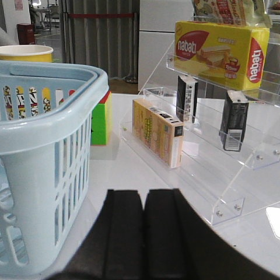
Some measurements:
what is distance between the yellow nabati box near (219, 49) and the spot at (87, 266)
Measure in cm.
44.9 centimetres.
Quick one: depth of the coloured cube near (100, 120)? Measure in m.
0.560 metres.
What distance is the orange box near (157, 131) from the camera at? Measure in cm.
51.4 centimetres.
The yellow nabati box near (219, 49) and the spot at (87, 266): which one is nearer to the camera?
The spot at (87, 266).
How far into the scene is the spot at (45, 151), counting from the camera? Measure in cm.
23.3 centimetres.
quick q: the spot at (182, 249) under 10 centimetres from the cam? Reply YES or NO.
YES.
